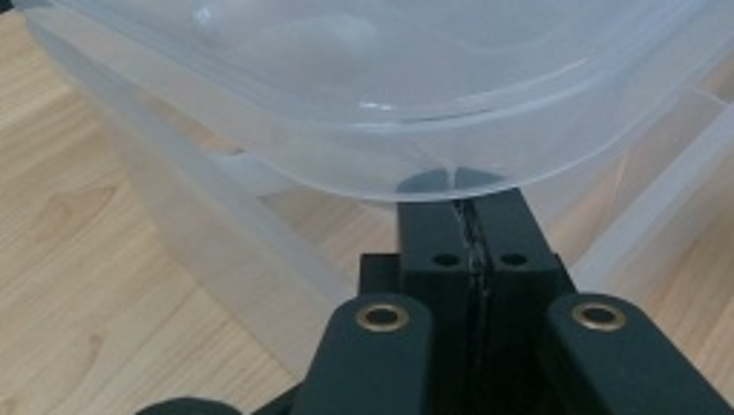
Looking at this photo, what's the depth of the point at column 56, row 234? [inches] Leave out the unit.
10
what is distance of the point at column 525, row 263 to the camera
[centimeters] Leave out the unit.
9
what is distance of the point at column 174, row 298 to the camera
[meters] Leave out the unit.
0.24
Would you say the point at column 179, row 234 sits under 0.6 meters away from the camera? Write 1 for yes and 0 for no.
1
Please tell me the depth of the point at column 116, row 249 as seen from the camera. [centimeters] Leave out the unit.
26
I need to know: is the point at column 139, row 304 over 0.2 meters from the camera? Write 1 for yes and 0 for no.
1
